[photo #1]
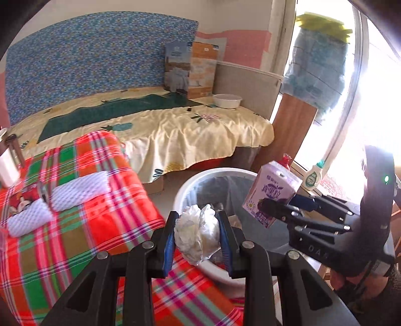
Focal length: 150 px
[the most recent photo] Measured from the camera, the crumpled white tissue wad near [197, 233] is 10 centimetres away.
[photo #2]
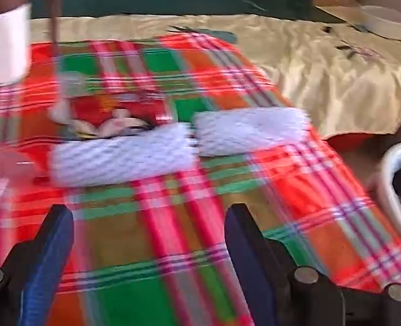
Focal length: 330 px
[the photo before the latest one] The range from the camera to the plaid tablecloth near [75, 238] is 15 centimetres.
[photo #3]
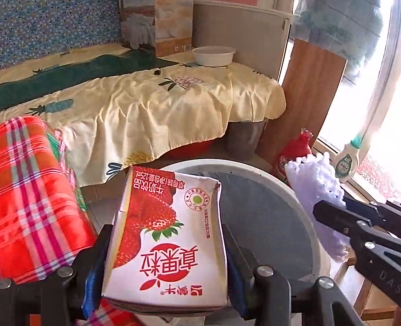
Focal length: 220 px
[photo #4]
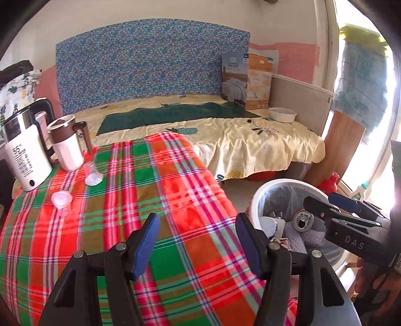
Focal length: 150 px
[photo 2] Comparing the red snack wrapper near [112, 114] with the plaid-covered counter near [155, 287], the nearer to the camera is the plaid-covered counter.
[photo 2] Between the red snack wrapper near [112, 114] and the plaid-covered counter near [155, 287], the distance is 14 centimetres.
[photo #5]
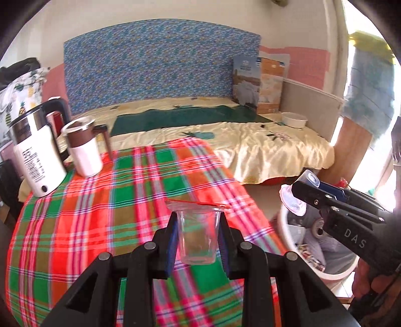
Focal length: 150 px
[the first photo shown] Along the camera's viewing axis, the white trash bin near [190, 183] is 28 centimetres out.
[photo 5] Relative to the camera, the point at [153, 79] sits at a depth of 114 centimetres.
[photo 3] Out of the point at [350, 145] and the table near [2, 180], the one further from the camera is the point at [350, 145].
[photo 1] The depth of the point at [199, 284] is 15 centimetres.
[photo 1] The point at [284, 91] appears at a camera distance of 100 centimetres.
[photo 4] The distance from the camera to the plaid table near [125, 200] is 25 centimetres.
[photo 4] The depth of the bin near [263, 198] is 31 centimetres.
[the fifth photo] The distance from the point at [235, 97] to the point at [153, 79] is 82 centimetres.
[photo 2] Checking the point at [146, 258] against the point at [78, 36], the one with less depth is the point at [146, 258].
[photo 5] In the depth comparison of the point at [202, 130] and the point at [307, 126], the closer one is the point at [202, 130].
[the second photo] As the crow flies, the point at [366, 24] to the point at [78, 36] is 108 centimetres.
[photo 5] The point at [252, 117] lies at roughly 106 centimetres from the camera.
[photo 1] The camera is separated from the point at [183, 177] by 98 centimetres.
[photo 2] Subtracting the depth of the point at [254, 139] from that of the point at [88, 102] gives -5 centimetres.
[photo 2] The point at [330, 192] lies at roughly 30 centimetres from the camera.
